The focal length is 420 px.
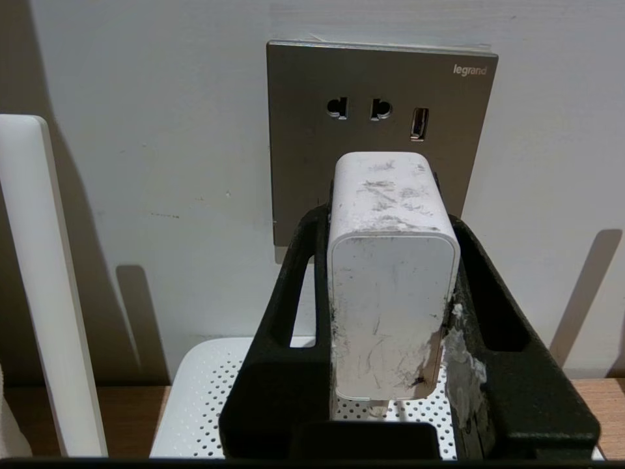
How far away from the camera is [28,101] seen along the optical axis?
0.576 ft

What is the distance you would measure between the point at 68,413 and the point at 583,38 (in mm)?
236

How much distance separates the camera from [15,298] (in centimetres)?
23.5

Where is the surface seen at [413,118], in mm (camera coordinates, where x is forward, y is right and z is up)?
(167, 41, 46)

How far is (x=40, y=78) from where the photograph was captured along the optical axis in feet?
0.560

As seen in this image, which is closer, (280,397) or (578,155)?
(280,397)

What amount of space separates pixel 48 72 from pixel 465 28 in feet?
0.524

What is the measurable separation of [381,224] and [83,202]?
16.1 cm

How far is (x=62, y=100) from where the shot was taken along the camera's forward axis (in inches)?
6.89

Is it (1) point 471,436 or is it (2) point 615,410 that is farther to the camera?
(2) point 615,410

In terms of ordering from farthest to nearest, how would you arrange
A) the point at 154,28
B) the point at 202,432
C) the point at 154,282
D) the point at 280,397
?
1. the point at 154,282
2. the point at 202,432
3. the point at 154,28
4. the point at 280,397

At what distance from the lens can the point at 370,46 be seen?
0.156 meters

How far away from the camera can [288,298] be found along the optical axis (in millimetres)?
93

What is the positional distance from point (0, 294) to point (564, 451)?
0.867ft

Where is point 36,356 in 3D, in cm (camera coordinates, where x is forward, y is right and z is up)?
(26.0, -16.2, -7.2)

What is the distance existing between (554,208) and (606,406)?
14.7cm

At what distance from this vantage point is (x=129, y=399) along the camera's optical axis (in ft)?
0.840

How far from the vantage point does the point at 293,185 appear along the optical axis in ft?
0.606

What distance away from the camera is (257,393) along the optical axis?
0.072 metres

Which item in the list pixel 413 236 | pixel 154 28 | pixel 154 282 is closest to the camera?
pixel 413 236

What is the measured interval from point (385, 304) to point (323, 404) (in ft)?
0.120

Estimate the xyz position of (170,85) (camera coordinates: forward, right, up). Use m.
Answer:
(0.171, -0.055, 0.058)

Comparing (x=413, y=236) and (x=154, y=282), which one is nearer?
(x=413, y=236)
